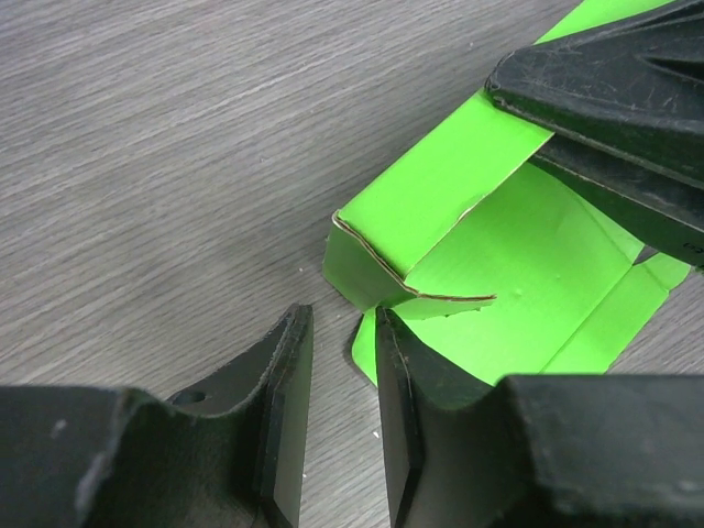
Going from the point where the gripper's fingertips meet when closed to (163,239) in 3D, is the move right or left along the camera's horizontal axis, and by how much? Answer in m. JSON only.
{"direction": "left", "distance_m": 0.074}

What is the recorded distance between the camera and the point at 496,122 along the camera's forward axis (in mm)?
114

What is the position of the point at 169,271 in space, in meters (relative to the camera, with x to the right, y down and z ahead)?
(-0.075, 0.002, 0.176)

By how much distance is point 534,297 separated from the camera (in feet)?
0.675

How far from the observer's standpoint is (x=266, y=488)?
0.219 feet

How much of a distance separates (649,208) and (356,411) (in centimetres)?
13.0

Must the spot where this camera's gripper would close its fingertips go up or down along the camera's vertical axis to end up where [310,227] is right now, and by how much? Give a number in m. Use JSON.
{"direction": "up", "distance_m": 0.035}

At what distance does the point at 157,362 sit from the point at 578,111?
0.548 feet

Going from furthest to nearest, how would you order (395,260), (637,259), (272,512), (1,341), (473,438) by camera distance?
(637,259)
(1,341)
(395,260)
(272,512)
(473,438)

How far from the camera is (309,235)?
18.8 centimetres

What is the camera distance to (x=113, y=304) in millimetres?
170

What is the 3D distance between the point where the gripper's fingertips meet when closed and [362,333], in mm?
39

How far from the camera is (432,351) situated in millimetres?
102

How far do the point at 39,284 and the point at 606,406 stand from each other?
0.194 meters

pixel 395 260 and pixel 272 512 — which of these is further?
pixel 395 260

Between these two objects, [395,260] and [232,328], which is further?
[232,328]

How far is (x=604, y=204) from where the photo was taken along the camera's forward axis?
0.128 meters

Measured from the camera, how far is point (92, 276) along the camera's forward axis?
6.69 inches

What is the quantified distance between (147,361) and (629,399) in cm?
17.4

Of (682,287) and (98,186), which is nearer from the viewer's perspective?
(98,186)

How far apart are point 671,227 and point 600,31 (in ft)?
0.188

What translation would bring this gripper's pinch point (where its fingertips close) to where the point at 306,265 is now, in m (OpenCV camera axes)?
(-0.017, -0.019, 0.037)

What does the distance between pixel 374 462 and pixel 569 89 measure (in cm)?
15.6

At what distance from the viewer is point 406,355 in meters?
0.098

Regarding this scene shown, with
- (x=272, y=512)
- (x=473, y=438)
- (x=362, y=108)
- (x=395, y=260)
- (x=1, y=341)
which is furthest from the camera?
(x=362, y=108)

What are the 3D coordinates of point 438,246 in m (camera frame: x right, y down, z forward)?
(0.039, -0.009, 0.198)

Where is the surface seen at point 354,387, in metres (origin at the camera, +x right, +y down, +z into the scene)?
(0.001, 0.052, 0.185)
